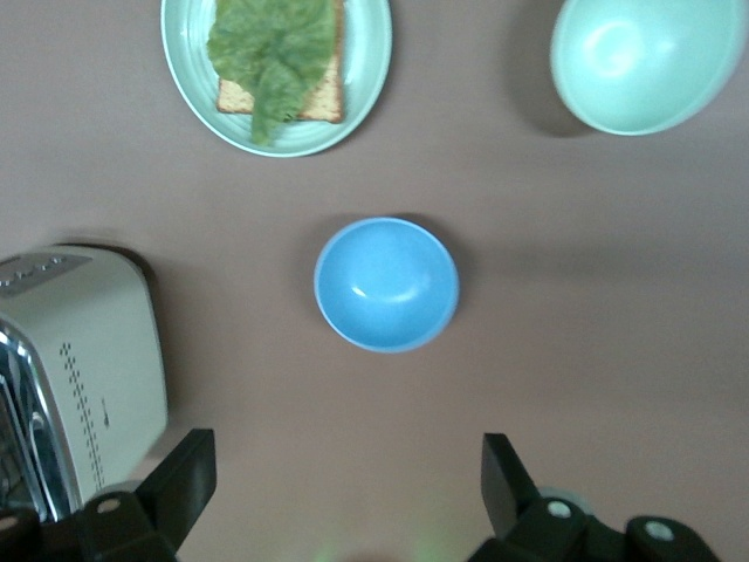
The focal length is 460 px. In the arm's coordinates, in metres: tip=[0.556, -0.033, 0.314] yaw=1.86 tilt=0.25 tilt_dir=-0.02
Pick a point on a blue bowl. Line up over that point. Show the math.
Blue bowl: pixel (386, 275)
Going straight down, the gripper lands at: (390, 249)
Error right in the image ≈ -0.004 m
Error up in the image ≈ -0.028 m
Image right, in the arm's axes = (cos(yaw), sin(yaw)) = (cos(1.86), sin(1.86)) = (-0.285, 0.958)
Image up, in the arm's axes = (-sin(yaw), cos(yaw)) = (-0.958, -0.285)
Move = error right × image right + error up × image up = -0.004 × (-0.285, 0.958) + (-0.028) × (-0.958, -0.285) = (0.028, 0.004) m
Goal = tip + move = (0.556, -0.033) + (0.028, 0.004) = (0.584, -0.029) m
Distance to move = √(0.028² + 0.004²) = 0.028 m
Lined up before moving (within 0.02 m)? 0.028 ≥ 0.02, so no
